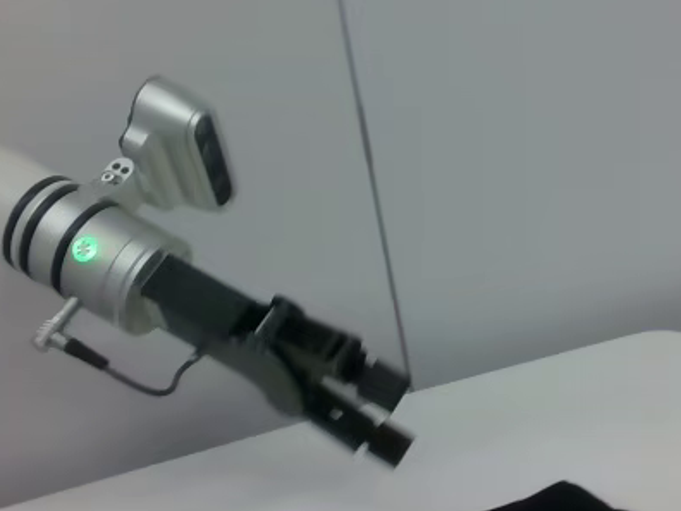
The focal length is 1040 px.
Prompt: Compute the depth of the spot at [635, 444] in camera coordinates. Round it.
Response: around 66 cm

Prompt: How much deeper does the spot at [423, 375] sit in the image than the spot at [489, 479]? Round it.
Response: around 24 cm

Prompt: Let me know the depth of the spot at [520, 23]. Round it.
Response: around 83 cm

